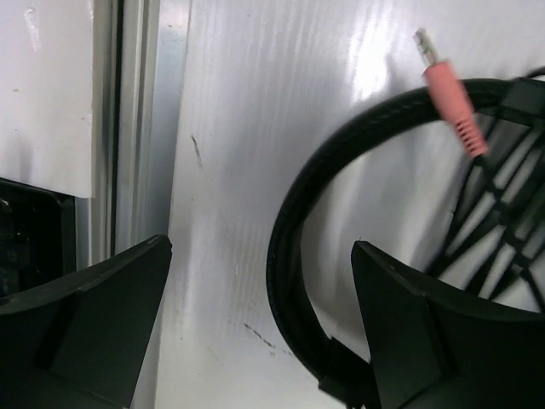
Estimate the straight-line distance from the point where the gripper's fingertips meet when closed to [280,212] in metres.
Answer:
0.02

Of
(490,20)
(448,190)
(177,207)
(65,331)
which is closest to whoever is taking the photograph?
(65,331)

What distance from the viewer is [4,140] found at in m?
0.18

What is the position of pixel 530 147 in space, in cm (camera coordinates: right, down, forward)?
(11.3, -2.6, 14.5)

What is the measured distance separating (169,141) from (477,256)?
169 mm

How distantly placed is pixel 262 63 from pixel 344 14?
41 mm

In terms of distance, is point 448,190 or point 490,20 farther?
point 448,190

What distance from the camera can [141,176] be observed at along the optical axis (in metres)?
0.19

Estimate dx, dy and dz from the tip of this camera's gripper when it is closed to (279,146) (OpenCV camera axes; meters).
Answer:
(0.010, -0.047, 0.017)

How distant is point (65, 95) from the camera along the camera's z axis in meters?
0.17

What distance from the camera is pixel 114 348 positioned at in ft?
0.33

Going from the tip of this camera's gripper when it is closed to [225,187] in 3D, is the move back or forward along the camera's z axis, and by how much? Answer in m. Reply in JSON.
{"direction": "forward", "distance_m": 0.028}

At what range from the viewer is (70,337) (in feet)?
0.26

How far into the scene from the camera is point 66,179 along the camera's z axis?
0.18m

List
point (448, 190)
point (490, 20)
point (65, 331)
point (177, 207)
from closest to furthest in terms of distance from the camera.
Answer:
point (65, 331), point (490, 20), point (448, 190), point (177, 207)

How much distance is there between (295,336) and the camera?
0.16 meters

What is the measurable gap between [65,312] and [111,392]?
0.04 m

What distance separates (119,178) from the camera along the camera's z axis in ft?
0.62

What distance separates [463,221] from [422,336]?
107 mm

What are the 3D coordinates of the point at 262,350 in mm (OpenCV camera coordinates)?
(-6, 89, 207)

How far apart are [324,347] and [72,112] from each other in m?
0.17

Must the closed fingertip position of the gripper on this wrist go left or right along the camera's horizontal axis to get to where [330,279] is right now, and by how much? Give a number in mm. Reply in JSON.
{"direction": "right", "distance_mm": 38}

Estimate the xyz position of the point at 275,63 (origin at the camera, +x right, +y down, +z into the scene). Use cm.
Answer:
(0.1, -6.7, 15.5)

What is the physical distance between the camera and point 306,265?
184mm

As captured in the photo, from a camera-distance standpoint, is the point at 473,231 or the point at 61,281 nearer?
the point at 61,281

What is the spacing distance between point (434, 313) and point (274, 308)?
0.325 ft
